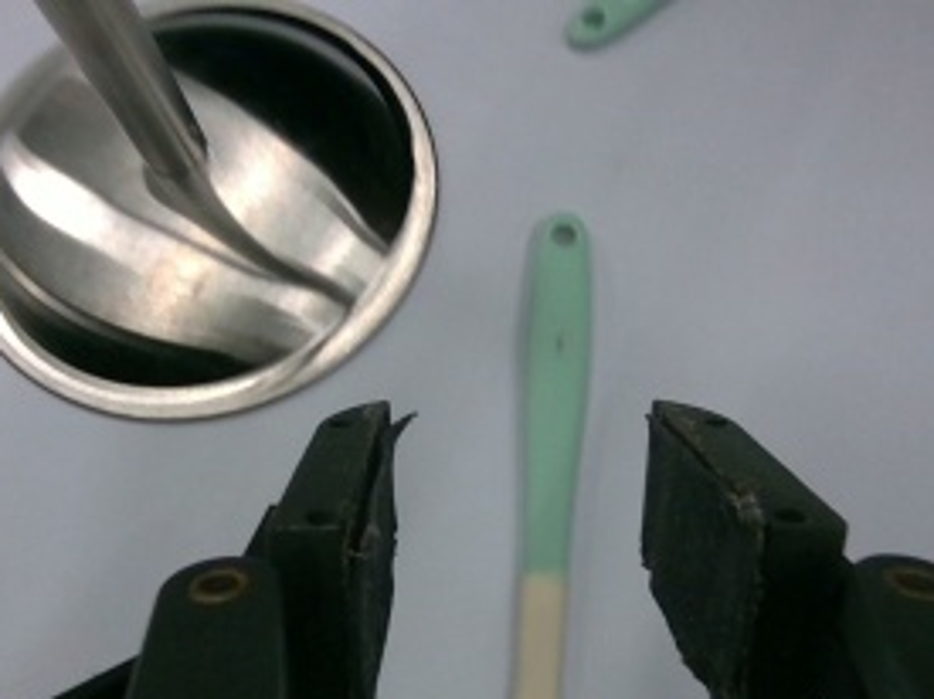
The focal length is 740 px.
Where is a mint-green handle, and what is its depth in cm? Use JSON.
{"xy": [558, 307], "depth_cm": 21.0}
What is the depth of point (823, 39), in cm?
23.9
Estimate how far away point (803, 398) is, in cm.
20.5
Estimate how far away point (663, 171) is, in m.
0.226
